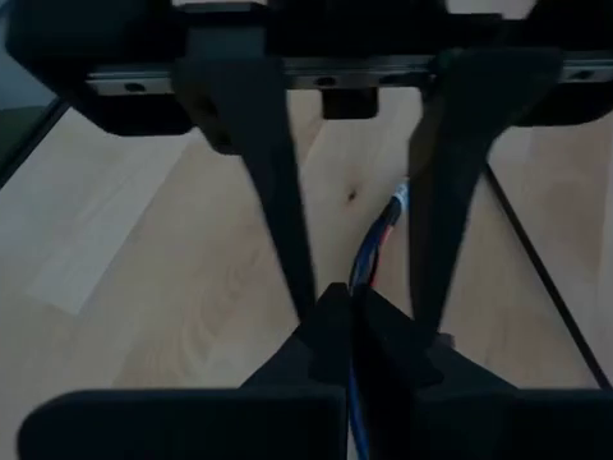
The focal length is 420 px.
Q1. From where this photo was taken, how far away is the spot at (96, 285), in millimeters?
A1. 247 mm

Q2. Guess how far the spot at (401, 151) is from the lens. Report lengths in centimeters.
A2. 25.9 cm

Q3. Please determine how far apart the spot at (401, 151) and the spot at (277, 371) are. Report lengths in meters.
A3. 0.220 m

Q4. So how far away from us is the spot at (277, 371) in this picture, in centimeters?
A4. 6.1 cm

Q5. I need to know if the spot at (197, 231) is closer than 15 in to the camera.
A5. yes

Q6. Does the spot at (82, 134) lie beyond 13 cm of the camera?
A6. yes

